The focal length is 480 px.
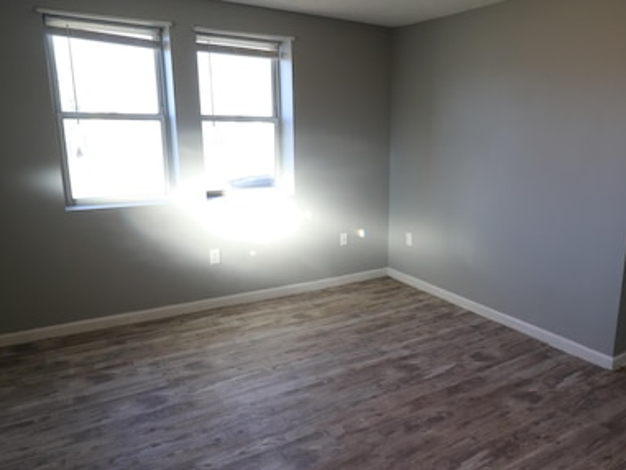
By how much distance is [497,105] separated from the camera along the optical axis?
3592 millimetres

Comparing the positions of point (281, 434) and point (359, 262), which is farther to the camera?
point (359, 262)

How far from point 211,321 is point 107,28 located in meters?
2.30

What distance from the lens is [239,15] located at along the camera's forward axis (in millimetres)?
4008

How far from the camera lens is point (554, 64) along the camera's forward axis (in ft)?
10.2

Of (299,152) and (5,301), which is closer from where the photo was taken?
(5,301)

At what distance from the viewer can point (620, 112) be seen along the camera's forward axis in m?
2.73

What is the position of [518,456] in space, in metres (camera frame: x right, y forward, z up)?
(1.01, 2.20, -1.08)

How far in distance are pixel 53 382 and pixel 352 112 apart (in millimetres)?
3206

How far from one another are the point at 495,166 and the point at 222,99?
2.33 m

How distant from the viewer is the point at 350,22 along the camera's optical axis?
4.46 m

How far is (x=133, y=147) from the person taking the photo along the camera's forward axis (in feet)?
12.9

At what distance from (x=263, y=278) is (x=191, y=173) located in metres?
1.14

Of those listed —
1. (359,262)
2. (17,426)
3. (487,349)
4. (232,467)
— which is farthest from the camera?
(359,262)

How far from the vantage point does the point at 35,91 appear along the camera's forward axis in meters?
3.52

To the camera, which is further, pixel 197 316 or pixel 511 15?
pixel 197 316

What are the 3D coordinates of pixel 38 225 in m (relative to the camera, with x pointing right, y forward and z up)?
(-1.88, 3.66, 0.06)

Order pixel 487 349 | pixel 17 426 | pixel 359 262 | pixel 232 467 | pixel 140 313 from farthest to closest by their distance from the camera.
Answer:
1. pixel 359 262
2. pixel 140 313
3. pixel 487 349
4. pixel 17 426
5. pixel 232 467

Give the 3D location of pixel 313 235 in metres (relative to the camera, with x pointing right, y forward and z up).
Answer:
(0.03, 4.67, -0.01)

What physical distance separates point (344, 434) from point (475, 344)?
142 centimetres

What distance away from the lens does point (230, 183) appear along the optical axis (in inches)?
171

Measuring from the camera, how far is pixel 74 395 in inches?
118

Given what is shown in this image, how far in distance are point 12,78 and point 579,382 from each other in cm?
416
